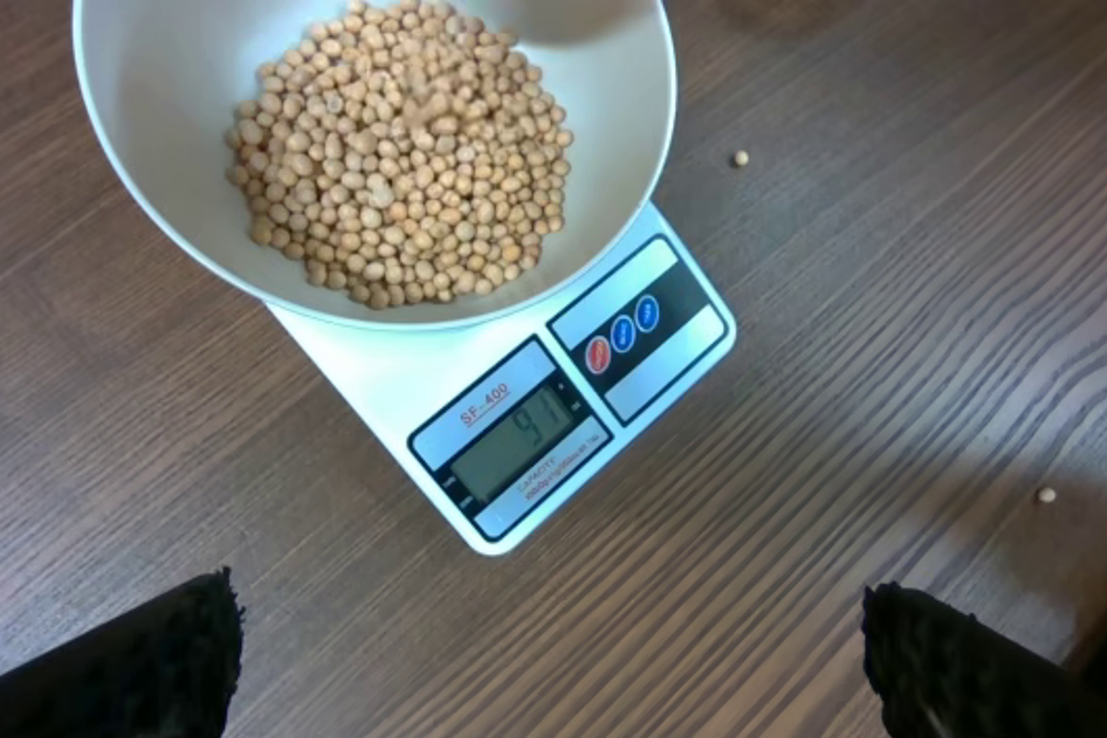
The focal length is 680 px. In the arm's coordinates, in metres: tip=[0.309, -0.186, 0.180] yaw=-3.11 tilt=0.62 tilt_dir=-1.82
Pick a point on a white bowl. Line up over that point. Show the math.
White bowl: pixel (130, 105)
Where the gripper would land: (478, 523)
Gap right in the picture ~ -0.104 m
Gap up in the picture ~ 0.118 m
Picture right, in the arm's axes = (cos(yaw), sin(yaw)) = (cos(-3.11), sin(-3.11)) = (-1.000, -0.032)
Picture up, in the arm's axes = (-sin(yaw), cos(yaw)) = (0.032, -1.000)
Move = gap right * picture right + gap up * picture up = -0.104 * (-1.000, -0.032) + 0.118 * (0.032, -1.000) = (0.108, -0.115) m
New position = tip + move = (0.309, -0.186) + (0.108, -0.115) = (0.417, -0.301) m
Length of the move = sqrt(0.108**2 + (-0.115)**2) = 0.158 m
Already lined up (within 0.02 m)? 0.158 >= 0.02, so no
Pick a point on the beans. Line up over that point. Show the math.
Beans: pixel (401, 155)
Where the gripper would land: (478, 523)
Gap right in the picture ~ -0.034 m
Gap up in the picture ~ 0.134 m
Picture right, in the arm's axes = (cos(yaw), sin(yaw)) = (cos(-3.11), sin(-3.11)) = (-1.000, -0.032)
Picture up, in the arm's axes = (-sin(yaw), cos(yaw)) = (0.032, -1.000)
Move = gap right * picture right + gap up * picture up = -0.034 * (-1.000, -0.032) + 0.134 * (0.032, -1.000) = (0.038, -0.133) m
New position = tip + move = (0.309, -0.186) + (0.038, -0.133) = (0.347, -0.319) m
Length of the move = sqrt(0.038**2 + (-0.133)**2) = 0.138 m
Already lined up (within 0.02 m)? 0.138 >= 0.02, so no
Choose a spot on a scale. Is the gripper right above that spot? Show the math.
Scale: pixel (524, 443)
Where the gripper would land: (478, 523)
Gap right in the picture ~ 0.018 m
Gap up in the picture ~ 0.032 m
Picture right, in the arm's axes = (cos(yaw), sin(yaw)) = (cos(-3.11), sin(-3.11)) = (-1.000, -0.032)
Picture up, in the arm's axes = (-sin(yaw), cos(yaw)) = (0.032, -1.000)
Move = gap right * picture right + gap up * picture up = 0.018 * (-1.000, -0.032) + 0.032 * (0.032, -1.000) = (-0.017, -0.033) m
New position = tip + move = (0.309, -0.186) + (-0.017, -0.033) = (0.292, -0.219) m
Length of the move = sqrt((-0.017)**2 + (-0.033)**2) = 0.037 m
Lined up (within 0.02 m)? 0.037 >= 0.02, so no
